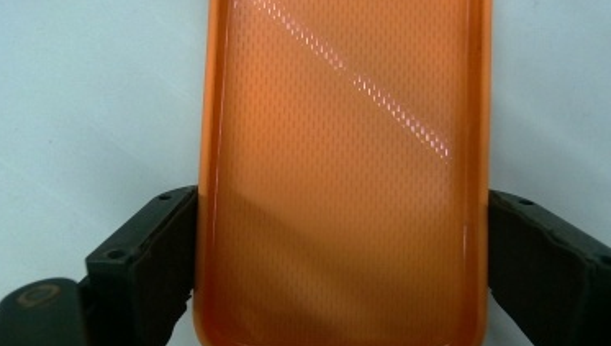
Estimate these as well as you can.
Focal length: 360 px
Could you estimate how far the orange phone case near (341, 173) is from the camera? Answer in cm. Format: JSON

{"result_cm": 8.8}

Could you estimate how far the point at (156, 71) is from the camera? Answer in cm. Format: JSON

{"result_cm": 10.6}

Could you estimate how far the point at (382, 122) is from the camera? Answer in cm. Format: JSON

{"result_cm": 8.8}

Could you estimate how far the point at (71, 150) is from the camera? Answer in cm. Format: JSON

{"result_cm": 10.4}

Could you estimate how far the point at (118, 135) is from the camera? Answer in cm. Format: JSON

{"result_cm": 10.4}

